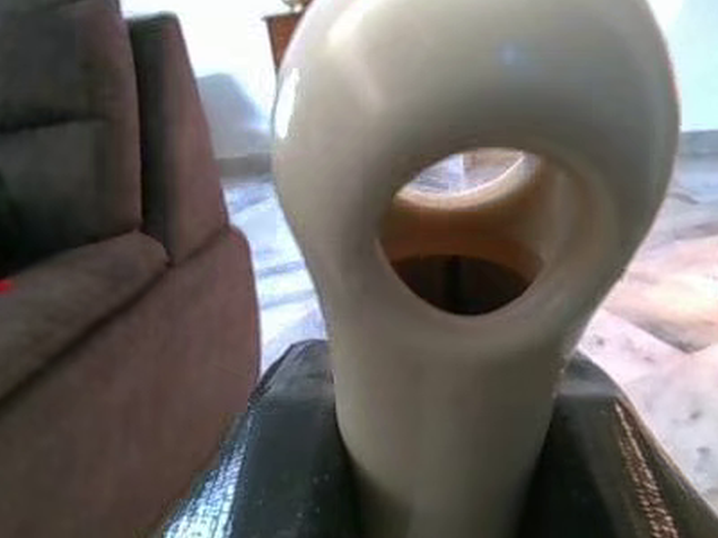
Of the surface at <568, 345> and the surface at <79, 302>, the shallower in depth is the surface at <568, 345>.
Relative to the camera, the surface at <88, 393> sits at a depth of 94.9 cm.
The distance from the camera to the surface at <600, 431> comes out to 7.2 cm.
Of the surface at <83, 373> and the surface at <474, 242>, the lower depth value goes to the surface at <474, 242>.
The surface at <510, 198> has a depth from the camera of 6.7 cm.
The surface at <79, 302> lies at a distance from the surface at <600, 431> of about 96.1 cm.
The actual distance between the surface at <474, 242> and the surface at <88, 393> is close to 96.7 cm.
